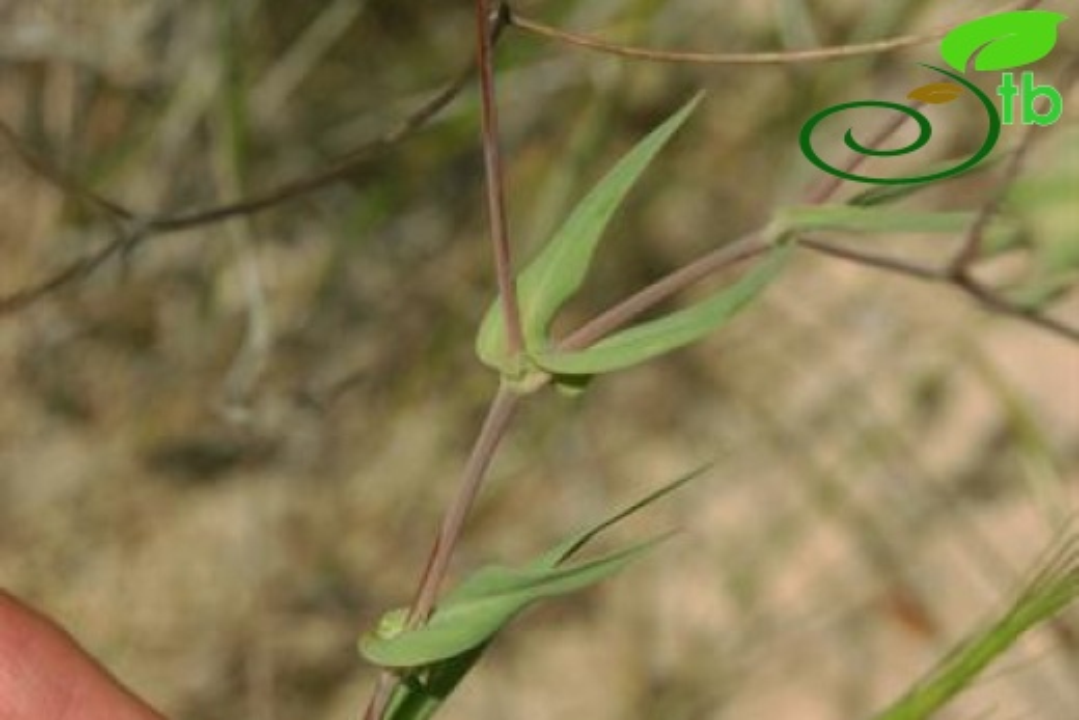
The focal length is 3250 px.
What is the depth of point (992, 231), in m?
0.30
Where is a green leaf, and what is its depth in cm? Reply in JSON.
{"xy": [492, 608], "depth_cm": 29.5}
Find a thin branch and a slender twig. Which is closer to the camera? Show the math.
Thin branch: pixel (326, 173), depth: about 35.6 cm
Slender twig: pixel (665, 289), depth: about 28.8 cm
Depths: 28.8 < 35.6
Answer: slender twig
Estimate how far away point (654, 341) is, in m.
0.29
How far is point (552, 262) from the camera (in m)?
0.30
